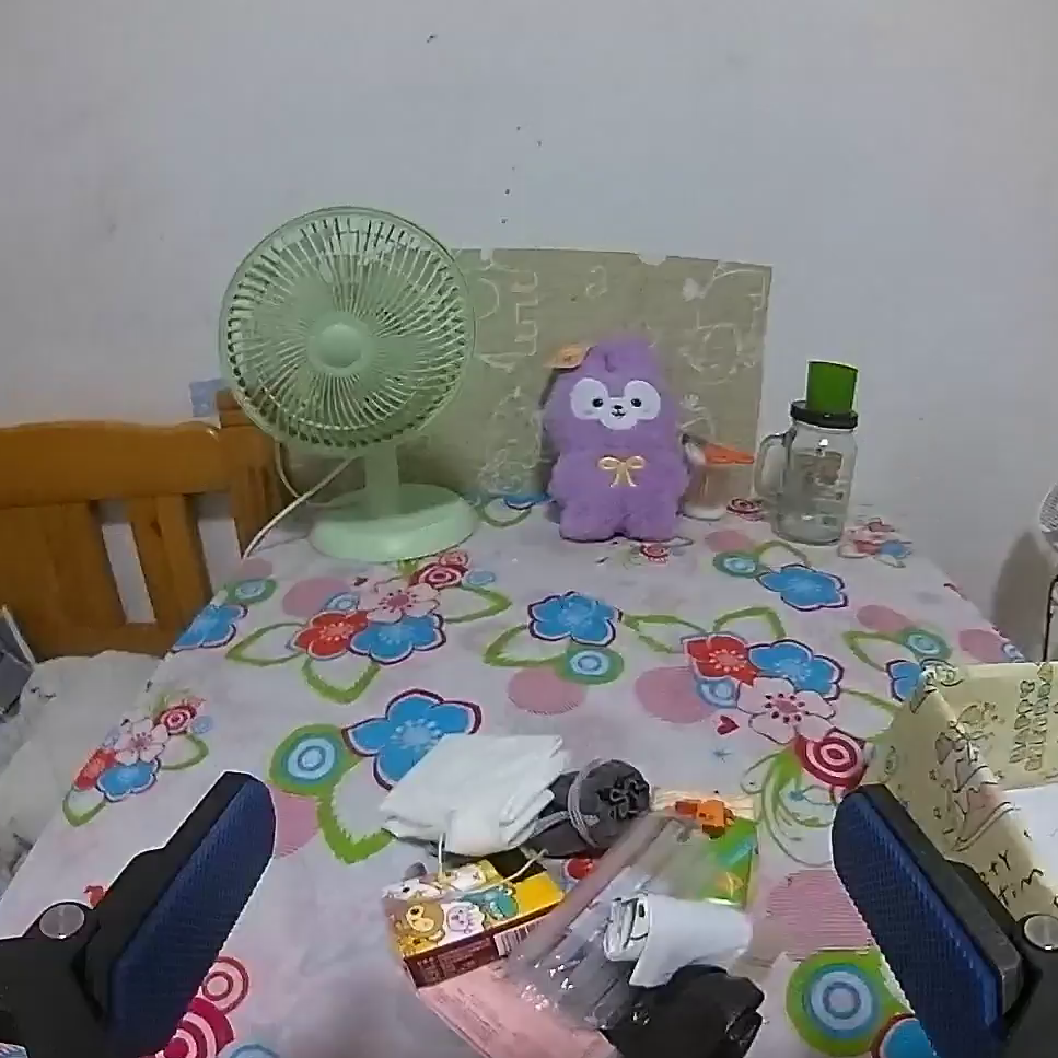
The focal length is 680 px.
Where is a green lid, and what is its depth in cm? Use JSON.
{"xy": [830, 382], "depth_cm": 60.2}
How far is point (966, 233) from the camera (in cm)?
64.0
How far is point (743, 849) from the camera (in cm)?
28.8
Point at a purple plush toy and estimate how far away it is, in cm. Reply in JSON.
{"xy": [618, 476], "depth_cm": 64.0}
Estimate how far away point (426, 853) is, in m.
0.32
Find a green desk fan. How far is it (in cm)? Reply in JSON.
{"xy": [345, 317], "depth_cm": 47.5}
